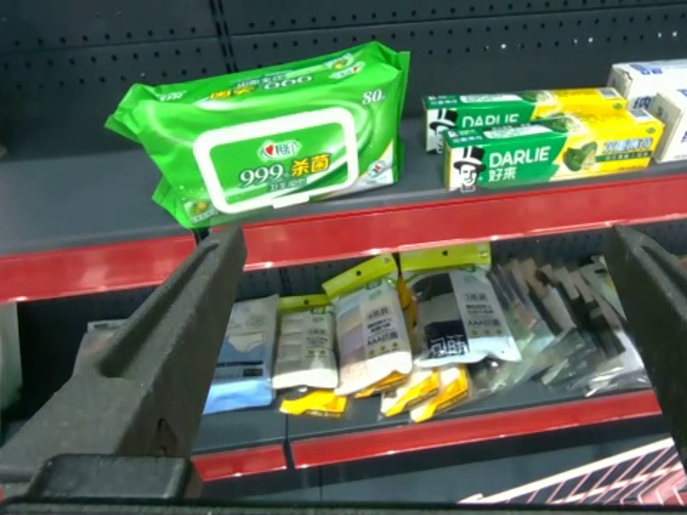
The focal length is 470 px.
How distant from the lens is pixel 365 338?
755 mm

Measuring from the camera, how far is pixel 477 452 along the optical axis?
0.889m

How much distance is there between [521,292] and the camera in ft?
2.751

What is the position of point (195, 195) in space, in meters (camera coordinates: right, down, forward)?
(-0.111, -0.047, 0.369)

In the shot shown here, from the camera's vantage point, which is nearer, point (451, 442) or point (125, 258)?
point (125, 258)

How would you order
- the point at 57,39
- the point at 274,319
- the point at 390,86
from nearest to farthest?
the point at 390,86
the point at 57,39
the point at 274,319

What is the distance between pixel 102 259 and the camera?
0.409 m

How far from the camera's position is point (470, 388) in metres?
0.725

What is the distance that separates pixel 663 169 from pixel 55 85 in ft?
2.321

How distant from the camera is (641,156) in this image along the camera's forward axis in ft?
1.370

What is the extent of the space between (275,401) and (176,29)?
0.541 m

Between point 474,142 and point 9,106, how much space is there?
0.567m

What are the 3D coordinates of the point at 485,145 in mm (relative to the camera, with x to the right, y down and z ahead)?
(123, -96, 392)

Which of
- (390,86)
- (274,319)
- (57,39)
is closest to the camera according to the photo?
(390,86)

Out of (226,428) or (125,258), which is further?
(226,428)

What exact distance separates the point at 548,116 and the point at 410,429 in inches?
20.57

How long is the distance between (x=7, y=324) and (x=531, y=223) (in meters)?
0.802

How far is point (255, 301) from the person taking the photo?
2.754 feet

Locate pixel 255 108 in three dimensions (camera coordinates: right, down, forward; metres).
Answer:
(-0.060, -0.105, 0.337)

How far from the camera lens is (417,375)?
0.727 m

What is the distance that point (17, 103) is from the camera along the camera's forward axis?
0.617 m

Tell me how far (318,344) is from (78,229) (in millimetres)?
435

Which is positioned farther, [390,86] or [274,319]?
[274,319]
